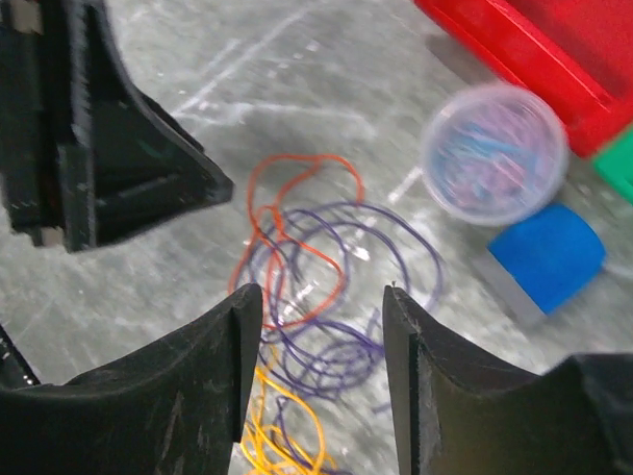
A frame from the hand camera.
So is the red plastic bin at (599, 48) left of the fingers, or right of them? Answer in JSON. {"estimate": "right"}
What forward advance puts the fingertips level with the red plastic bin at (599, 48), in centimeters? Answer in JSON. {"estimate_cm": 13.4}
